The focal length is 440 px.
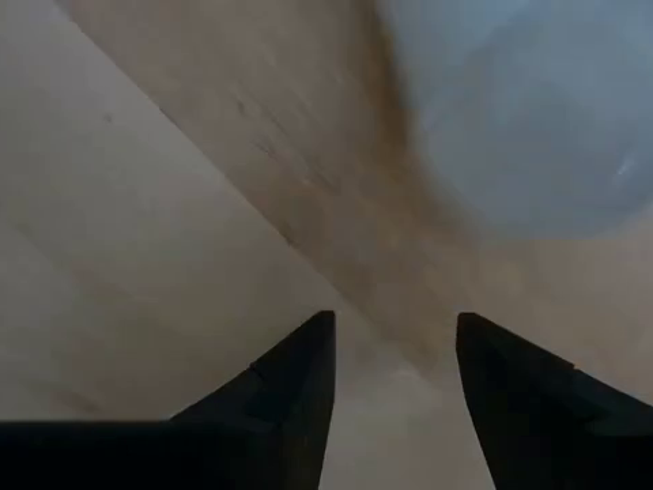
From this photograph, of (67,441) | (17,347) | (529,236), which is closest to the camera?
(67,441)

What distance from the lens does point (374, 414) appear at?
0.372 ft

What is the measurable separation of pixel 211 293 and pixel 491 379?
66 mm

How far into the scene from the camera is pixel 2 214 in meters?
0.10

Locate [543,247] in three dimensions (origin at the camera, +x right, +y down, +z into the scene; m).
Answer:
(0.062, 0.001, 0.123)

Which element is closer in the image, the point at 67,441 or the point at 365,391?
the point at 67,441

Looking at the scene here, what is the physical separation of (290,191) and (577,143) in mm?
85

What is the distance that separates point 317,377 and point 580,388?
0.134 feet

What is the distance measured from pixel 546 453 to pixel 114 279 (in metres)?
0.09

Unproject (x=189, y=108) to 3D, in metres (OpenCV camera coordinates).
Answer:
(-0.032, -0.032, 0.108)

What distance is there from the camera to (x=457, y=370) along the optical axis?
11.7 cm

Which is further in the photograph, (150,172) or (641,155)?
(641,155)

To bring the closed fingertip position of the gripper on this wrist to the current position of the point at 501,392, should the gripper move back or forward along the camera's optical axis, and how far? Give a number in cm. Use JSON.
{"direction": "back", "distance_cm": 3.0}

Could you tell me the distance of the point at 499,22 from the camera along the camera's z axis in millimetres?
120

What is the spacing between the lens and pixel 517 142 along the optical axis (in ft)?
0.41

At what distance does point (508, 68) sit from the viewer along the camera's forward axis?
0.12m

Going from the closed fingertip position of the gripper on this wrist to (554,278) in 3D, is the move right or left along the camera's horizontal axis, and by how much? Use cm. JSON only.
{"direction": "right", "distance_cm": 4.6}

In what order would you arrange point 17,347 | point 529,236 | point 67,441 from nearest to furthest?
1. point 67,441
2. point 17,347
3. point 529,236

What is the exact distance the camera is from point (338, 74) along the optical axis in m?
0.11

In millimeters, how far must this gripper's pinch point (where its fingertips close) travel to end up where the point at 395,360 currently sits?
13

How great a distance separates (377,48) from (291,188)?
4.3 centimetres

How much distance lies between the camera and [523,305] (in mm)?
120

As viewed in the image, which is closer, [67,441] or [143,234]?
[67,441]

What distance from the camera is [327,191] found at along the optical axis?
0.372ft

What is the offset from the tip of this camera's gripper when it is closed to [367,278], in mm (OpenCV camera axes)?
(-8, -11, 6)

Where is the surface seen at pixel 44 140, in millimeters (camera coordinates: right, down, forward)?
(-62, -23, 103)
